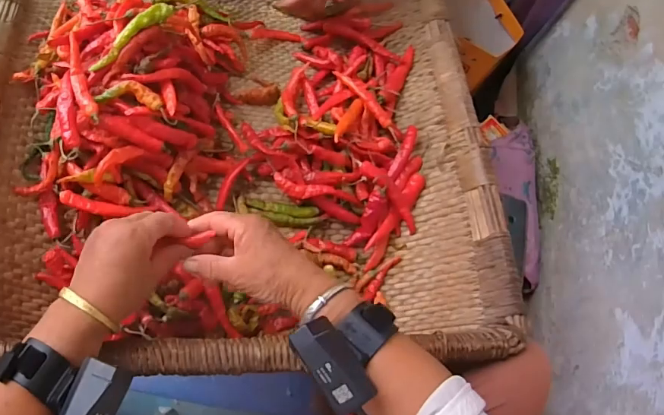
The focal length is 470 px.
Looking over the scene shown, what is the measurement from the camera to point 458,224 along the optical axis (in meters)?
0.533

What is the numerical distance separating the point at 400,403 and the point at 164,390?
0.529m

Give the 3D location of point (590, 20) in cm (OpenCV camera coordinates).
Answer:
(52.3, -34.9, 75.3)

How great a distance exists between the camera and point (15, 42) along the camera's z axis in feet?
1.480

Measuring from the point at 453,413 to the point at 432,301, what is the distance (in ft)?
0.719

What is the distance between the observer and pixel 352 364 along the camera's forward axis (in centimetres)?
31.3

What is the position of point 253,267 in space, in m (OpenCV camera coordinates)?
(-0.061, 0.047, 0.359)

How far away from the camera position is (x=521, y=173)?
84.3 cm

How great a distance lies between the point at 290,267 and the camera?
1.175ft

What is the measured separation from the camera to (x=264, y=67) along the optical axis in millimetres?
603

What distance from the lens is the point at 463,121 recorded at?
22.05 inches

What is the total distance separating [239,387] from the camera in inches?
29.72

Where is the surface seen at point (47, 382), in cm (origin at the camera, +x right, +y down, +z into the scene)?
(-18.8, 12.1, 25.9)

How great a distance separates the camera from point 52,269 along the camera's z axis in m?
0.401
